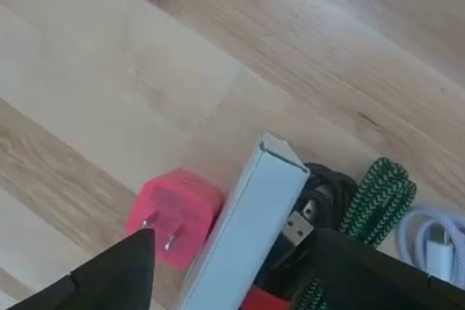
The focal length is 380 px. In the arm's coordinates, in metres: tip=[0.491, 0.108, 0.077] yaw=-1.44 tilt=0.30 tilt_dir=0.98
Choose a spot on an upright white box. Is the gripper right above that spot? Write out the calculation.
Upright white box: pixel (229, 261)
Going straight down, the gripper lands at: (237, 241)
Error right in the image ≈ -0.002 m
Error up in the image ≈ -0.005 m
Image right, in the arm's axes = (cos(yaw), sin(yaw)) = (cos(-1.44), sin(-1.44)) = (0.130, -0.991)
Image up, in the arm's axes = (-sin(yaw), cos(yaw)) = (0.991, 0.130)
Move = error right · image right + error up · image up = -0.002 · (0.130, -0.991) + (-0.005) · (0.991, 0.130) = (-0.005, 0.001) m
Target = tip + move = (0.491, 0.108) + (-0.005, 0.001) = (0.486, 0.109) m
Length of the move = √((-0.005)² + 0.001²) = 0.005 m
Lined up (within 0.02 m)? 0.005 < 0.02, so yes
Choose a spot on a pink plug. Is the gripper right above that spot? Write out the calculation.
Pink plug: pixel (174, 215)
Going straight down, the gripper lands at: (237, 241)
Error right in the image ≈ -0.032 m
Error up in the image ≈ -0.006 m, after correcting for the viewing angle (in raw pixels, the point is above the landing spot)
Image right, in the arm's axes = (cos(yaw), sin(yaw)) = (cos(-1.44), sin(-1.44)) = (0.130, -0.991)
Image up, in the arm's axes = (-sin(yaw), cos(yaw)) = (0.991, 0.130)
Move = error right · image right + error up · image up = -0.032 · (0.130, -0.991) + (-0.006) · (0.991, 0.130) = (-0.010, 0.031) m
Target = tip + move = (0.491, 0.108) + (-0.010, 0.031) = (0.481, 0.139) m
Length of the move = √((-0.010)² + 0.031²) = 0.033 m
Lined up (within 0.02 m)? 0.033 ≥ 0.02, so no
